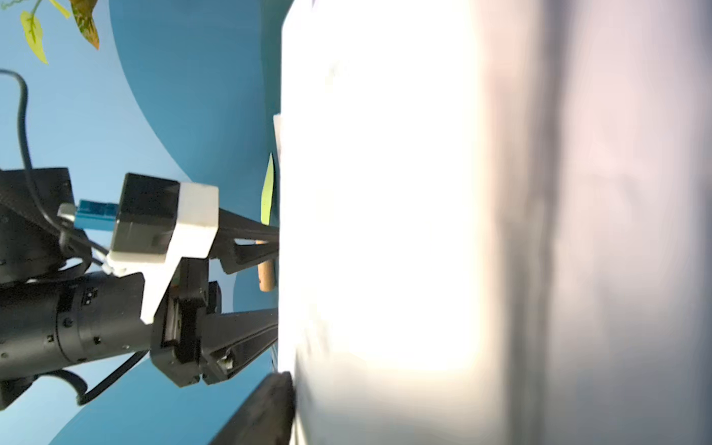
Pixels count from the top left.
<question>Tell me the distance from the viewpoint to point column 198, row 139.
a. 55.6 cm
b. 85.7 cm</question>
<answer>a.</answer>
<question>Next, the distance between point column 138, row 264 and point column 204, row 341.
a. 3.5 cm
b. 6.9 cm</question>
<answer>b.</answer>
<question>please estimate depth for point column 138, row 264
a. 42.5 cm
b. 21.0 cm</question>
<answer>b.</answer>
